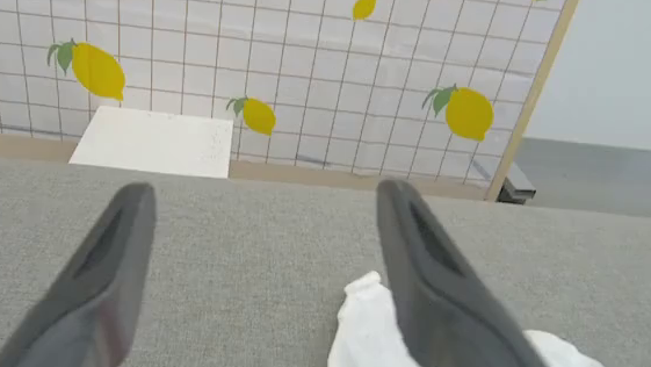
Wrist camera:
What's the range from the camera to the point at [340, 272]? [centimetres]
Depth: 33.1 centimetres.

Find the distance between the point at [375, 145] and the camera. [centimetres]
Maybe 96.2 centimetres.

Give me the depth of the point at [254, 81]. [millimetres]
869 millimetres from the camera.

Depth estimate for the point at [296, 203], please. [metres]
0.387 metres.

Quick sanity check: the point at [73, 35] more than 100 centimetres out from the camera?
no

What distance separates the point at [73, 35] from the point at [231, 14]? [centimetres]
Approximately 24.0 centimetres.

